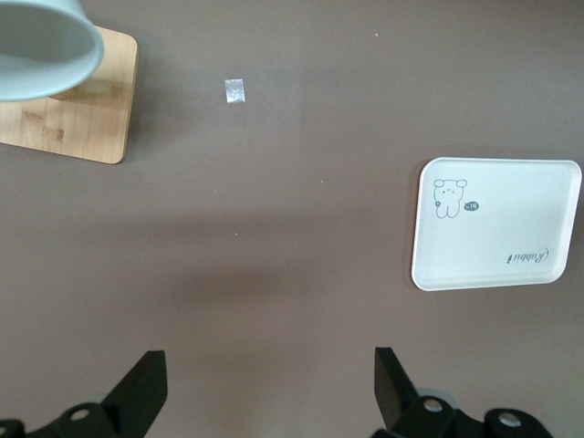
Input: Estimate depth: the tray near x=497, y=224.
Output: I'd say 0.594 meters.
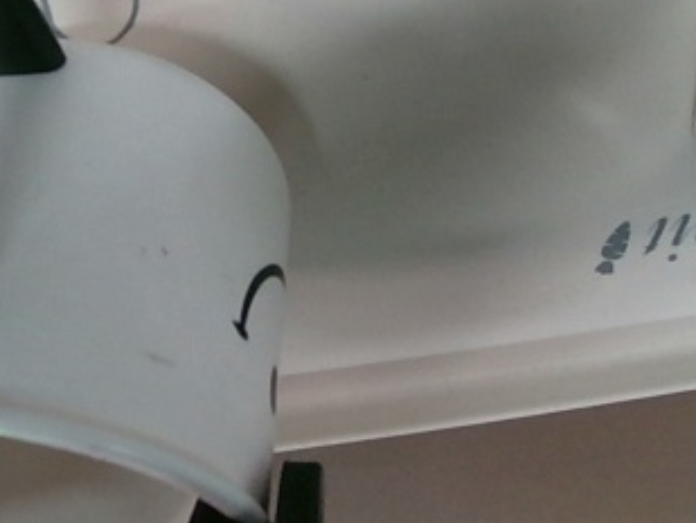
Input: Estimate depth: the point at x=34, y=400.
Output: I'd say 0.110 meters.
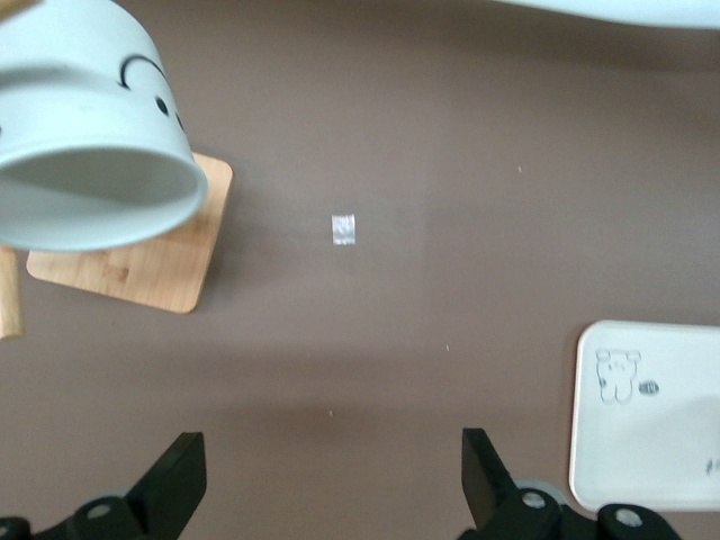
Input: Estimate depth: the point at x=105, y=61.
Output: I'd say 0.175 meters.
